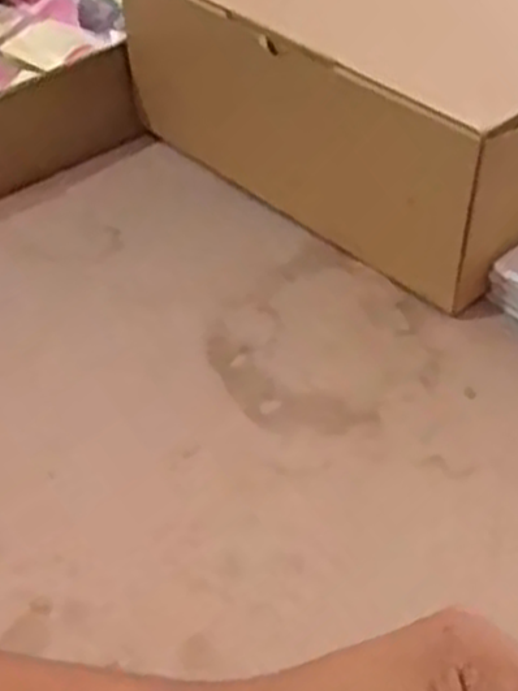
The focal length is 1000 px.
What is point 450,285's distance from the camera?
1.605ft

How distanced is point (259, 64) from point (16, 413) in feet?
0.691

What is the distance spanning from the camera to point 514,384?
1.546 feet

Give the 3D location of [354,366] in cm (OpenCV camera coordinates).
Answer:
(4.6, 1.0, 47.7)

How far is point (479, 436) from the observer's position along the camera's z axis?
449mm

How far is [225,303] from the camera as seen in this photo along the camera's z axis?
51.4cm

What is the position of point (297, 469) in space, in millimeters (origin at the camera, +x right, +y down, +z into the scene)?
(17, 55, 438)

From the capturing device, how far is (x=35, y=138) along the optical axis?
0.578 meters

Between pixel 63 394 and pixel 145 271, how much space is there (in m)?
0.098

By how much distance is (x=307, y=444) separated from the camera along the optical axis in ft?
1.464

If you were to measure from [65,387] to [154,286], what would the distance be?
0.271 feet

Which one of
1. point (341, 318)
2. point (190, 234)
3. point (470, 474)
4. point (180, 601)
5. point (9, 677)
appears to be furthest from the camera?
point (190, 234)

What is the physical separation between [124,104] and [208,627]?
34.5 cm

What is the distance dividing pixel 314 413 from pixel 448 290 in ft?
0.315

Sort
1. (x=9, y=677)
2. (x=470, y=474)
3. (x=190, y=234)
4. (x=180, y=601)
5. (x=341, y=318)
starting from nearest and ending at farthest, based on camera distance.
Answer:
1. (x=9, y=677)
2. (x=180, y=601)
3. (x=470, y=474)
4. (x=341, y=318)
5. (x=190, y=234)

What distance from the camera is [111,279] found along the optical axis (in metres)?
0.527

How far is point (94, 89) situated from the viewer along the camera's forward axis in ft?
1.931

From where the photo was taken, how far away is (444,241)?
18.60 inches

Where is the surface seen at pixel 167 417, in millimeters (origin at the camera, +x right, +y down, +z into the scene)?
(-42, 33, 456)

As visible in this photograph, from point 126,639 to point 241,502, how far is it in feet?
0.249

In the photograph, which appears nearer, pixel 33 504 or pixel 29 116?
pixel 33 504

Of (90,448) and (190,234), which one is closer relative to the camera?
(90,448)

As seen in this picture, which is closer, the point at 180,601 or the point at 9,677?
the point at 9,677
